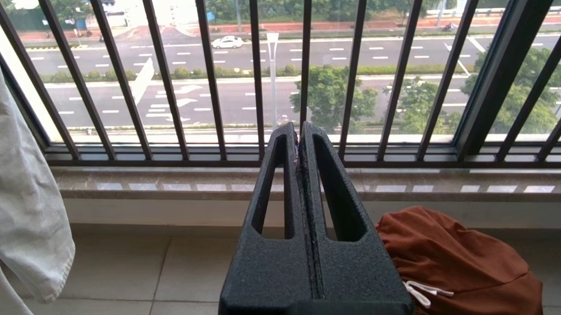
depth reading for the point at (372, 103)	1048 millimetres
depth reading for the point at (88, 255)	1280 millimetres
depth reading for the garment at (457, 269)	787 millimetres
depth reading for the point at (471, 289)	767 millimetres
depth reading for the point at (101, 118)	1104 millimetres
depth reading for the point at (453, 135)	1157 millimetres
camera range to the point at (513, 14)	854 millimetres
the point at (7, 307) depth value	594 millimetres
